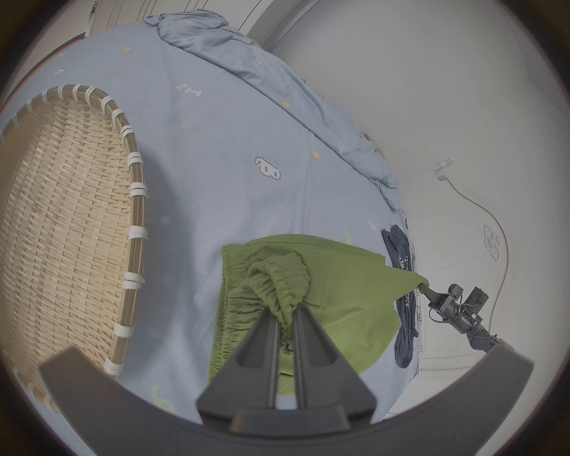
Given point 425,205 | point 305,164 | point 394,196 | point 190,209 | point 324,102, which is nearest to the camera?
point 190,209

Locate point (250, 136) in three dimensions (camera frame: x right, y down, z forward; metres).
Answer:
(-0.066, -0.173, 0.258)

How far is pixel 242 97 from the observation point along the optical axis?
28.5cm

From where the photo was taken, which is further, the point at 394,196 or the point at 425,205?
the point at 425,205

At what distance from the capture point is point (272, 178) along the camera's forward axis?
0.845 feet

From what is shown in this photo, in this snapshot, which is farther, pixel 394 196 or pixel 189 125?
pixel 394 196

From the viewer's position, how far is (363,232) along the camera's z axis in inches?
16.61

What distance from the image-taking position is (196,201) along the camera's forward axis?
16.5 cm

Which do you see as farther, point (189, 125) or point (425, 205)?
point (425, 205)

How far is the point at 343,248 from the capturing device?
0.31 m

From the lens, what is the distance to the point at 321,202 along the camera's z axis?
0.33 metres

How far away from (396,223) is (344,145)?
592 mm

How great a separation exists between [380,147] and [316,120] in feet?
4.62

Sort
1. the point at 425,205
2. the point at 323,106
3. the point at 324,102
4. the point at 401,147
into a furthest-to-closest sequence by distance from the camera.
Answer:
1. the point at 401,147
2. the point at 425,205
3. the point at 324,102
4. the point at 323,106

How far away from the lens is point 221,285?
152 mm

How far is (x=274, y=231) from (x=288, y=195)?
80mm

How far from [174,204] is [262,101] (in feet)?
1.18

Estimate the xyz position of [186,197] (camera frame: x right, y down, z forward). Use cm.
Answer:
(-11.5, -3.6, 15.8)

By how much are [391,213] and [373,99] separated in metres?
1.10

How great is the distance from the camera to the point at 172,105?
6.70 inches

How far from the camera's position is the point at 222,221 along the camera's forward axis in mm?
179

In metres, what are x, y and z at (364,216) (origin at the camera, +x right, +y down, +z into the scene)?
(0.261, -0.037, 0.468)
